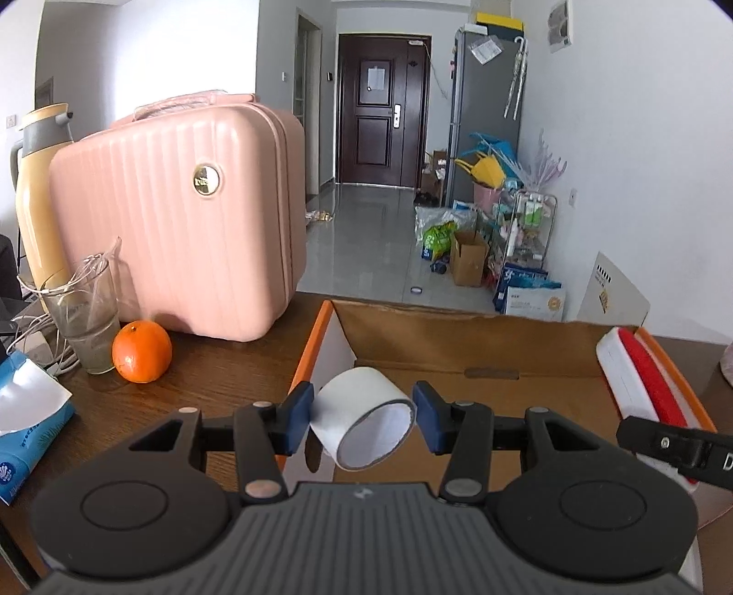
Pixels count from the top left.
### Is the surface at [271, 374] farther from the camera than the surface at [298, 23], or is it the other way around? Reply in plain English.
I'd go with the surface at [298, 23].

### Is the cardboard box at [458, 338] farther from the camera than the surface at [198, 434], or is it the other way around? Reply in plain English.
I'd go with the cardboard box at [458, 338].

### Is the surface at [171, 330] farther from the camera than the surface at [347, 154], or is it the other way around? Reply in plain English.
I'd go with the surface at [347, 154].

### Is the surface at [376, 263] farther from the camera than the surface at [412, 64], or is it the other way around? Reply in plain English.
I'd go with the surface at [412, 64].

